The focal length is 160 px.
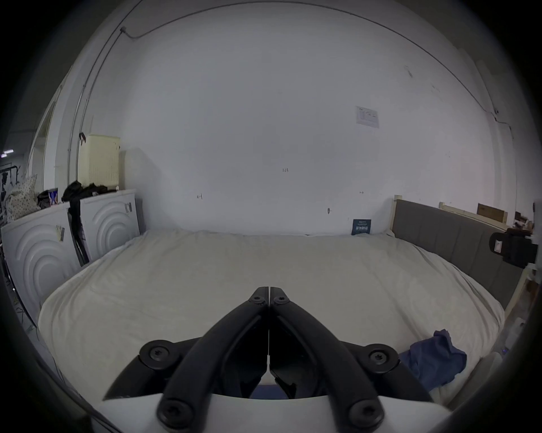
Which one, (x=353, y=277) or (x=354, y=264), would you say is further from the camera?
(x=354, y=264)

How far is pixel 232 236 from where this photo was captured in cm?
103.9

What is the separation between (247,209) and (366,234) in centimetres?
95.4

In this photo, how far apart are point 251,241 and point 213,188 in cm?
50.2

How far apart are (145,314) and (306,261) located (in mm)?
694

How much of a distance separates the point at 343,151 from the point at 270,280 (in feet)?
3.392

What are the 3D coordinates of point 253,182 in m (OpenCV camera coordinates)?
(-0.126, -0.251, 1.124)

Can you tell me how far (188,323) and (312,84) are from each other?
1.560 m

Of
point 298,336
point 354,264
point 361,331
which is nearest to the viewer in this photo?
point 298,336

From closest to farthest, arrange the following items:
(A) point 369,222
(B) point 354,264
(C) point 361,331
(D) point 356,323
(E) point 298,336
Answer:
(E) point 298,336, (C) point 361,331, (D) point 356,323, (B) point 354,264, (A) point 369,222

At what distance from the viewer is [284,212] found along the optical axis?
1167mm

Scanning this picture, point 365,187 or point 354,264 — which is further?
point 365,187

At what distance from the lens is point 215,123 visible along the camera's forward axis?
3.369 feet

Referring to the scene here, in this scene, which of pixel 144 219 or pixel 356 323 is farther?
pixel 144 219

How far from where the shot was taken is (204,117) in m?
1.014

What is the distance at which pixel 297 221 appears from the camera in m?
1.180

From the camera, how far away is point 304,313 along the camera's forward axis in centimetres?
7.4

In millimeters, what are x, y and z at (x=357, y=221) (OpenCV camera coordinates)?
(693, 33, 1174)

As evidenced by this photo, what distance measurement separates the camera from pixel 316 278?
1.955 ft

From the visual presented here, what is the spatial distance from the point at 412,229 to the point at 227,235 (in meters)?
1.300

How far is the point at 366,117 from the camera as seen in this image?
38.79 inches

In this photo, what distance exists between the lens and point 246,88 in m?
0.960

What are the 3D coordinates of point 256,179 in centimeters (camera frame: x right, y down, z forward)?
(-10.6, -27.0, 112.0)
